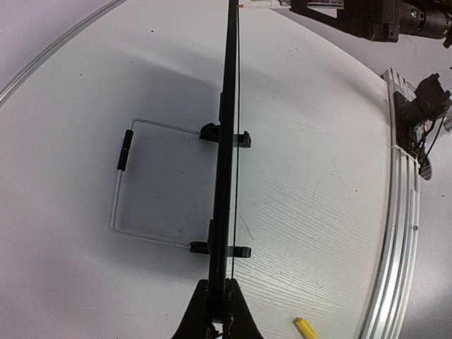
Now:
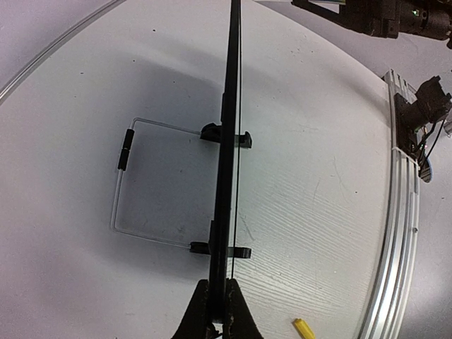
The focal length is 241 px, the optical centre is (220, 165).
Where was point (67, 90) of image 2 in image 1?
[66, 91]
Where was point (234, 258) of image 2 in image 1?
[234, 258]
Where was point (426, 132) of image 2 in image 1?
[426, 130]
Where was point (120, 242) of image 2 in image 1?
[120, 242]
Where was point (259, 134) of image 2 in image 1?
[258, 133]
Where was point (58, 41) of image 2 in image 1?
[57, 42]
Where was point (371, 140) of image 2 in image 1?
[370, 138]
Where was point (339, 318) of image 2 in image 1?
[340, 317]
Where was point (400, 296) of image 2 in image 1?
[401, 294]
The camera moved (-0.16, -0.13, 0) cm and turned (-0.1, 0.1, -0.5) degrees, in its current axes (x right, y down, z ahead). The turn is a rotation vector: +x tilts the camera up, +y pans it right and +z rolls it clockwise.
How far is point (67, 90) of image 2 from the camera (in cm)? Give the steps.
In image 1: (66, 91)
Lens distortion: too large to triangulate
Depth ~ 32.9 cm
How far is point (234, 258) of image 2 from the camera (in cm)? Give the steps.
In image 1: (234, 258)
Lens distortion: too large to triangulate
Depth ~ 28.6 cm
